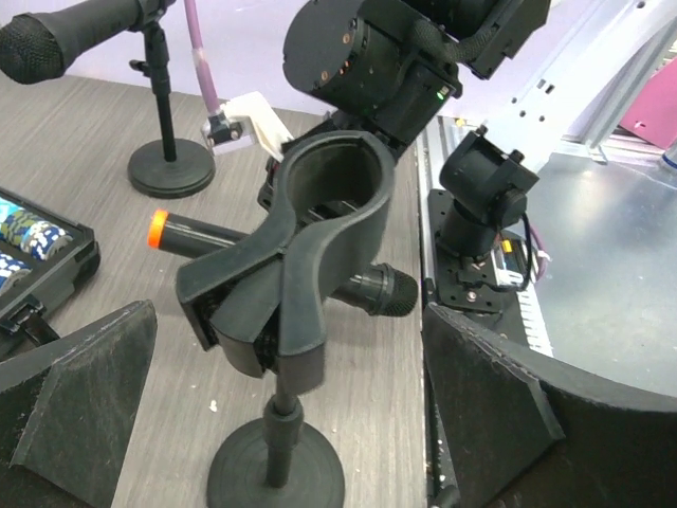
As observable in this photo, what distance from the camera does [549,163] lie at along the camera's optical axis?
751 mm

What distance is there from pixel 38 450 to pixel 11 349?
15.43 inches

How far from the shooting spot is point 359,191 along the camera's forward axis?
197 mm

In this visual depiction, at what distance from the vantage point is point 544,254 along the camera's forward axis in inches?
23.33

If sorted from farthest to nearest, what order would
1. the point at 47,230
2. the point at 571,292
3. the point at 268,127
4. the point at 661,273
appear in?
1. the point at 661,273
2. the point at 571,292
3. the point at 47,230
4. the point at 268,127

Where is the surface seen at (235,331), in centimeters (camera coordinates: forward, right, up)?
(13.5, -3.1, -2.3)

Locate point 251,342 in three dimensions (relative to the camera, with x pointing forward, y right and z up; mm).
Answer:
(134, -26, -26)

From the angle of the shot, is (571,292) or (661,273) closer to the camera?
(571,292)

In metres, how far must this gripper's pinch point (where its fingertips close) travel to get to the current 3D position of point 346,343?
0.329

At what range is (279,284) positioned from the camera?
5.65 inches

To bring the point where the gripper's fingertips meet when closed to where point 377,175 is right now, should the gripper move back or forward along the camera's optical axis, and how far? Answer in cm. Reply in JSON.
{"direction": "forward", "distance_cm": 2.9}

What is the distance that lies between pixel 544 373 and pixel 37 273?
0.438 metres

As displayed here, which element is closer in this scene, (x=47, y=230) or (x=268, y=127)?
(x=268, y=127)

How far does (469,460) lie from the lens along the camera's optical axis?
0.112 m

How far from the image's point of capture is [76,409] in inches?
3.57

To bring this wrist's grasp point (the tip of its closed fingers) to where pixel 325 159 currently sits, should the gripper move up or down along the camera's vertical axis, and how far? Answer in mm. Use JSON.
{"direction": "up", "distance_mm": 56}

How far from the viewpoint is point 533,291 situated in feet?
1.824

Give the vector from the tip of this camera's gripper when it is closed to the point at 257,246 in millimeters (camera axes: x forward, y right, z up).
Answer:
(1, -9, 21)

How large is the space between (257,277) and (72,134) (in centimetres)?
62.7

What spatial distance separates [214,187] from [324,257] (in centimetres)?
48.2

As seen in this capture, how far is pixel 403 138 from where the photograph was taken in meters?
0.321

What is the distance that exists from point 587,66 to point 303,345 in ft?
1.370

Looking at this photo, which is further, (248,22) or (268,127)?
(248,22)

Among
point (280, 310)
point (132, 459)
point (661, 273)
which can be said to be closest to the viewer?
point (280, 310)

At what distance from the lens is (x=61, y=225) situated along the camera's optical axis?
1.462ft

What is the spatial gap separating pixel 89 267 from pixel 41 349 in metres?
0.396

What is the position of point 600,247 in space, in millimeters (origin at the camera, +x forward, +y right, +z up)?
(631, 341, 9)
